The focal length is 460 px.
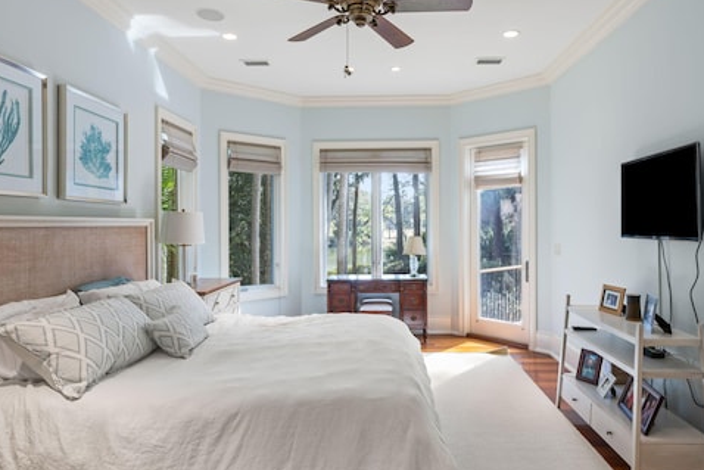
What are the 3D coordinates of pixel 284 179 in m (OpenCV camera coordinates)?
(-0.78, -0.66, 5.47)

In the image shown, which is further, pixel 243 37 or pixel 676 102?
pixel 243 37

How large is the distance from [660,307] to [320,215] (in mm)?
3703

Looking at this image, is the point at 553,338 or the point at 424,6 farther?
the point at 553,338

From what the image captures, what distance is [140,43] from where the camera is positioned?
3655mm

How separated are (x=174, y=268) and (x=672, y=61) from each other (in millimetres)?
4218

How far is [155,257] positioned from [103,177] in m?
0.84

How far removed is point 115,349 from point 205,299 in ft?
5.48

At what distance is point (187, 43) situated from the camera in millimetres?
3929

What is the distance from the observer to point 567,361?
4.22 m

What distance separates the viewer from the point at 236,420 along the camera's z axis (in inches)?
69.9

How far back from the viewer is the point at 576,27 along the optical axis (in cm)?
354

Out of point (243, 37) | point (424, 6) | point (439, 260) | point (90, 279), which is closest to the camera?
point (424, 6)

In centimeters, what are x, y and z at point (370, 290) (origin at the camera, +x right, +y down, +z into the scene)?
(21, 62, 519)

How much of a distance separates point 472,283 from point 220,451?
4.10m

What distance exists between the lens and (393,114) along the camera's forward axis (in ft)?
18.1

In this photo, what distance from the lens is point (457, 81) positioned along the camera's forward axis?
193 inches

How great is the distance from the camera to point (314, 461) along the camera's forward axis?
174 cm

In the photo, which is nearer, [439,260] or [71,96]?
[71,96]

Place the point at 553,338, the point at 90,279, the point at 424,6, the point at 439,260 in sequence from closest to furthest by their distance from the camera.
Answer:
1. the point at 424,6
2. the point at 90,279
3. the point at 553,338
4. the point at 439,260

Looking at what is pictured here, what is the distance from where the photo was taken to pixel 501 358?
449 cm

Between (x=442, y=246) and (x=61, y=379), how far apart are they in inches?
167

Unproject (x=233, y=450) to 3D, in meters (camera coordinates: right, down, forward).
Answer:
(-0.44, 0.80, 1.76)
